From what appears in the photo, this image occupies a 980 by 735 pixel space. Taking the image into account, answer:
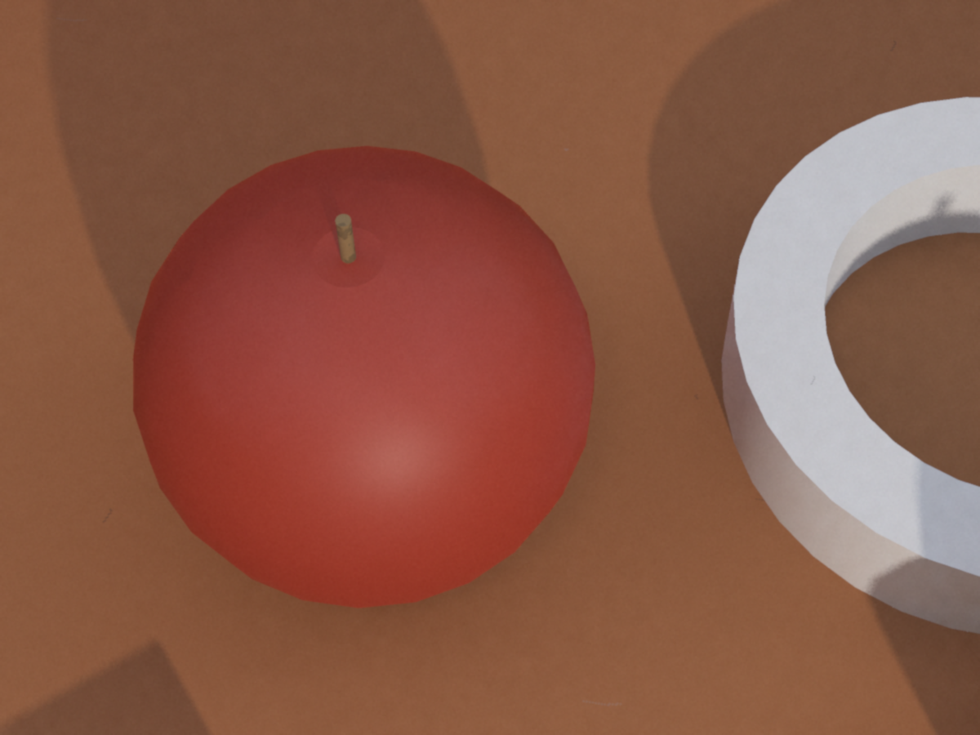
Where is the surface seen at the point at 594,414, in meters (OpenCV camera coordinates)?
(0.021, 0.010, 0.362)

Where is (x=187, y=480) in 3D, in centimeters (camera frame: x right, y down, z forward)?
(-5.1, 1.9, 29.8)

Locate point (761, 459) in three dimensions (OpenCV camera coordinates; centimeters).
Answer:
(5.2, 1.8, 34.3)

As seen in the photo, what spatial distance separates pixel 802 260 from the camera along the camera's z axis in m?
0.352

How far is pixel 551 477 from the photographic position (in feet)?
1.001

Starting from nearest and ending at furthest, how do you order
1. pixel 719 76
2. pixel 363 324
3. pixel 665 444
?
pixel 363 324 → pixel 665 444 → pixel 719 76

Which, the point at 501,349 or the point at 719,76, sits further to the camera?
the point at 719,76

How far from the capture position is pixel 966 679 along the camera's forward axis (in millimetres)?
332

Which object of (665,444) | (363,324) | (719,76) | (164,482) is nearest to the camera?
(363,324)

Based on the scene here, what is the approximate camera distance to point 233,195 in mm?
309

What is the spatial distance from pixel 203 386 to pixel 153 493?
0.070 metres

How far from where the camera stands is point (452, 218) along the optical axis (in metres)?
0.298

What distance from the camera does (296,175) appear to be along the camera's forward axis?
30.6cm

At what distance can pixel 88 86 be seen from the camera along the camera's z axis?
40.8 cm

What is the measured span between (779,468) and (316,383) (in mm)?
99

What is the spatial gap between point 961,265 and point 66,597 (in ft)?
0.645

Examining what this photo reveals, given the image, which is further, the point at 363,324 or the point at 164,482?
the point at 164,482

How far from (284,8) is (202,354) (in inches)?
6.01

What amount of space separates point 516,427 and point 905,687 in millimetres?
96

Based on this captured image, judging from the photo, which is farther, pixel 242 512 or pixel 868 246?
pixel 868 246

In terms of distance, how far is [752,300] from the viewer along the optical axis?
0.347m

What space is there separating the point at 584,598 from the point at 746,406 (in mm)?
48

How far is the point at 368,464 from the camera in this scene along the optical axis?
0.934 ft
